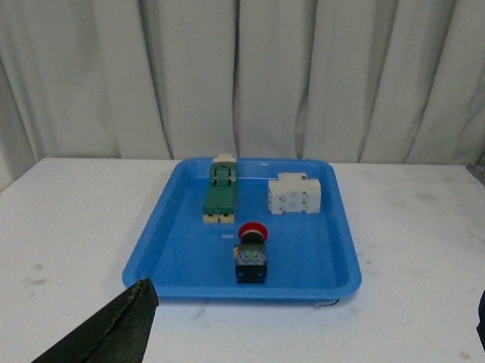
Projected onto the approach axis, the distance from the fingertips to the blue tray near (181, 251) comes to 34cm.
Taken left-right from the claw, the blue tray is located 13cm to the left.
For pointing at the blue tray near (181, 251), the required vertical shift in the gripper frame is down.
